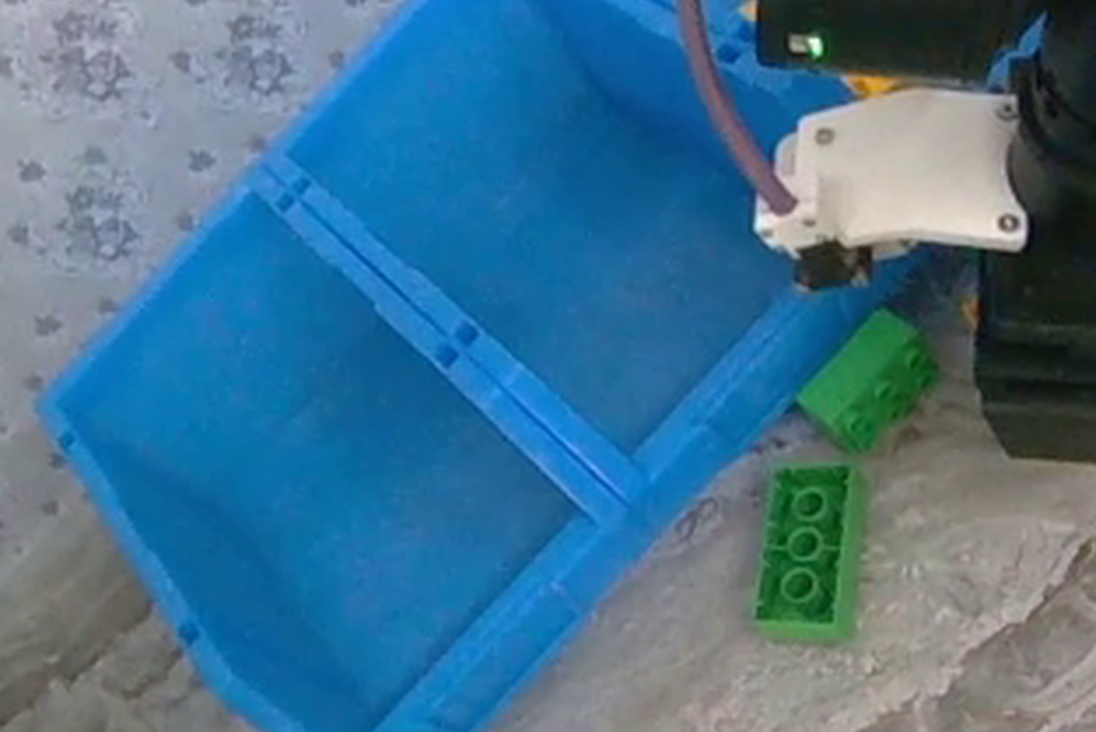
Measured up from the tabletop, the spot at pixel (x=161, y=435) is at 64 mm.
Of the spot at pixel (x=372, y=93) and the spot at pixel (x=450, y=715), the spot at pixel (x=450, y=715) is lower.
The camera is 480 mm above the tabletop.
